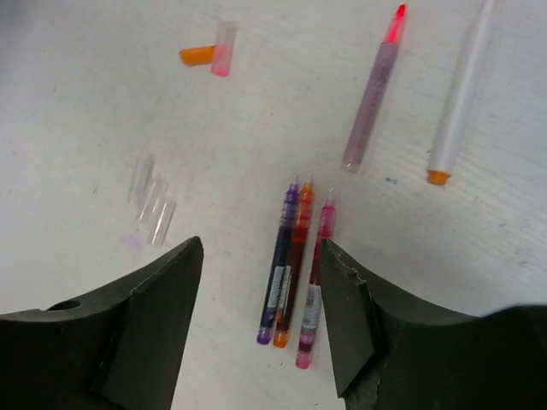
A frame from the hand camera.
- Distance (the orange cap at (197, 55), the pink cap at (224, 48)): 25 mm
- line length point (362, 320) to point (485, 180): 154 mm
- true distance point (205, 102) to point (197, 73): 26 mm
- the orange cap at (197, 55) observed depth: 264 mm
